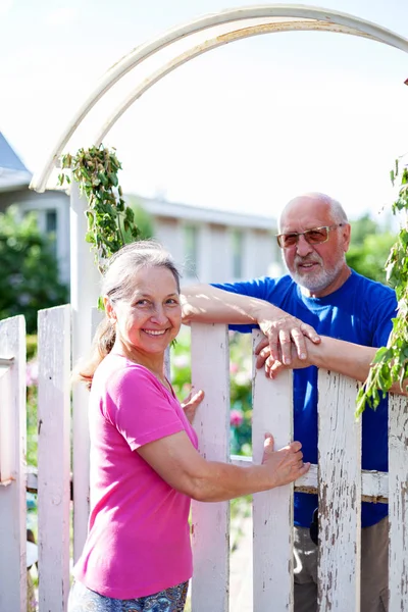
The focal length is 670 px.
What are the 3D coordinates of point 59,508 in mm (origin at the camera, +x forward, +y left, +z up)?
(2586, 558, -783)

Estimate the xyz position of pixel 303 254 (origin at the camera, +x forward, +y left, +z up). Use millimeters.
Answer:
(2385, -355, 184)

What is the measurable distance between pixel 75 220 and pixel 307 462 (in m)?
1.27

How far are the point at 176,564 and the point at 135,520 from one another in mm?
197

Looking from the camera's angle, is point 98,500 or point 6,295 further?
point 6,295

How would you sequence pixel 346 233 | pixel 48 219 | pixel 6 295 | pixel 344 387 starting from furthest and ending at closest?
pixel 48 219 → pixel 6 295 → pixel 346 233 → pixel 344 387

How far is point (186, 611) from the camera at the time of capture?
3.64 m

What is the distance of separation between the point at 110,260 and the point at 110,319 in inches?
9.1

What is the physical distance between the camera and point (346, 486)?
2129 millimetres

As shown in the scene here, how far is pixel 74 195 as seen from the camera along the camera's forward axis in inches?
103

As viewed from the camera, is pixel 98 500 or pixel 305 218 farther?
pixel 305 218

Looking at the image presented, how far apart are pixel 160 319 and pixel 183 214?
15.4 m

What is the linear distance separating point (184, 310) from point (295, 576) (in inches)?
45.6

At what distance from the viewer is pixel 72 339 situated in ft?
8.61

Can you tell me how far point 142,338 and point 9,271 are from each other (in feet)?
40.1

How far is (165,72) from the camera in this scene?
8.24ft

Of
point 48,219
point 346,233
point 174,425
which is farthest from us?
point 48,219

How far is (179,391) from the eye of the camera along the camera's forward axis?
6656 mm

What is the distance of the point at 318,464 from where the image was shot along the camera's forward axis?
7.11 ft

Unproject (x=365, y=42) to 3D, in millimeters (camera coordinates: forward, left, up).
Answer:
(2348, -568, 926)

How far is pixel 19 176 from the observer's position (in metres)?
3.07

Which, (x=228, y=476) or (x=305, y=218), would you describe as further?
(x=305, y=218)

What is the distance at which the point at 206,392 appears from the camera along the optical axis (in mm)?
2318
